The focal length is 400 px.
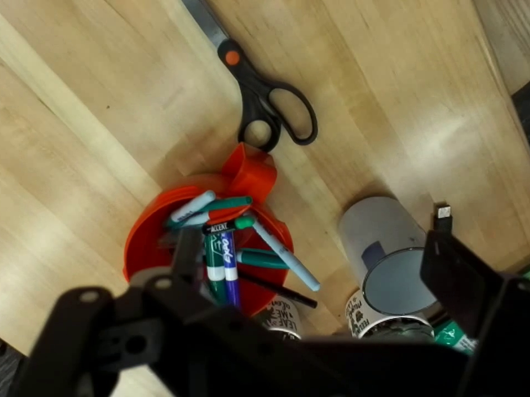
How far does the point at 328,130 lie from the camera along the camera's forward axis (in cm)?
37.5

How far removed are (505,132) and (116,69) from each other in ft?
1.17

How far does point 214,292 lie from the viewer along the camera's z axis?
36.1 cm

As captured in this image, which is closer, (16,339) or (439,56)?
(439,56)

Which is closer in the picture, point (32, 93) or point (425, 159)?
point (32, 93)

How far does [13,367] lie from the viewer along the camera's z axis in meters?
1.85

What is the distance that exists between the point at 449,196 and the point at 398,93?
0.13 meters

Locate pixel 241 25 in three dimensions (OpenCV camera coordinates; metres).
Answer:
(-0.019, -0.139, 0.325)

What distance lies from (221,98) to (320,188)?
131mm

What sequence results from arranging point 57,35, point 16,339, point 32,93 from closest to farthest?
point 57,35
point 32,93
point 16,339

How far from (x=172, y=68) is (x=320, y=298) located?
0.995ft

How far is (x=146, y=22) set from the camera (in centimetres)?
31.8

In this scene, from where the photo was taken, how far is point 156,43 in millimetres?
326

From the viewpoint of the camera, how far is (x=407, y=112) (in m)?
0.37

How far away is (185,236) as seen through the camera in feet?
0.47

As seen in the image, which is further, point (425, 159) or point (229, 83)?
point (425, 159)

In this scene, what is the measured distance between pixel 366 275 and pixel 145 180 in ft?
0.72

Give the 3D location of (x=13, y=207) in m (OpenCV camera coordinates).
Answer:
(-0.253, 0.009, 0.393)

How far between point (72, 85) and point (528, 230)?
47.9 cm

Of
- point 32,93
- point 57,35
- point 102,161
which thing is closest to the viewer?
point 57,35

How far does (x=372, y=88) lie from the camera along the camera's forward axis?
1.177 feet

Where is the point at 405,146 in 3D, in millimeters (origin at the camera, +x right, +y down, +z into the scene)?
(132, -49, 390)

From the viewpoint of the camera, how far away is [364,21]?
332 millimetres
